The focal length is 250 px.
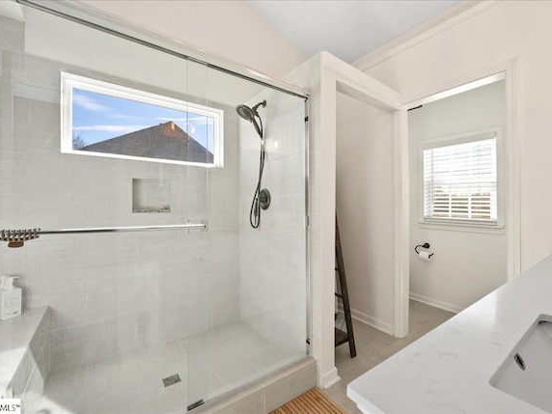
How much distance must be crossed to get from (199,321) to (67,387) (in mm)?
740

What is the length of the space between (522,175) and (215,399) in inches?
89.5

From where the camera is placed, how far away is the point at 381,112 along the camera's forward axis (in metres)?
2.38

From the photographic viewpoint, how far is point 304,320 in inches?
69.6

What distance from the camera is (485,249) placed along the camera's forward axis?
2591mm

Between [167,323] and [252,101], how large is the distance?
66.6 inches

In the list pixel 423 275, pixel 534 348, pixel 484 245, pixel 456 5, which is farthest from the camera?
pixel 423 275

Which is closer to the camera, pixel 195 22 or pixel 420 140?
pixel 195 22

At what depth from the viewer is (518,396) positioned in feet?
1.58

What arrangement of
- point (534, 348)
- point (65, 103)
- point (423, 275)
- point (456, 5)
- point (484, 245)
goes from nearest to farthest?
1. point (534, 348)
2. point (65, 103)
3. point (456, 5)
4. point (484, 245)
5. point (423, 275)

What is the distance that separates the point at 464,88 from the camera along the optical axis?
74.6 inches

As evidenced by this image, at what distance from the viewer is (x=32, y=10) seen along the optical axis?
3.83 feet

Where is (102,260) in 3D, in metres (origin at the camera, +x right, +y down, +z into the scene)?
(-1.15, 0.35, 1.71)

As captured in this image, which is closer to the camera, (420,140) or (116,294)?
(116,294)

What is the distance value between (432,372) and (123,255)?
1.87m

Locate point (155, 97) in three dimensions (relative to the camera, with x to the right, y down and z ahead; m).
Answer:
(-0.80, -0.73, 1.73)

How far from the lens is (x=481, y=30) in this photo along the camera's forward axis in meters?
1.76

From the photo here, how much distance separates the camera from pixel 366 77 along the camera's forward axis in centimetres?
198

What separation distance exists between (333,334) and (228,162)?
142 centimetres

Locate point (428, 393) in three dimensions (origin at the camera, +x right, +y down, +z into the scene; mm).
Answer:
(254, 308, 415)

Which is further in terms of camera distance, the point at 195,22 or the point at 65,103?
the point at 195,22

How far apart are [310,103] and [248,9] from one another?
1.47 meters

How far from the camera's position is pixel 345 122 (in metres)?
2.78
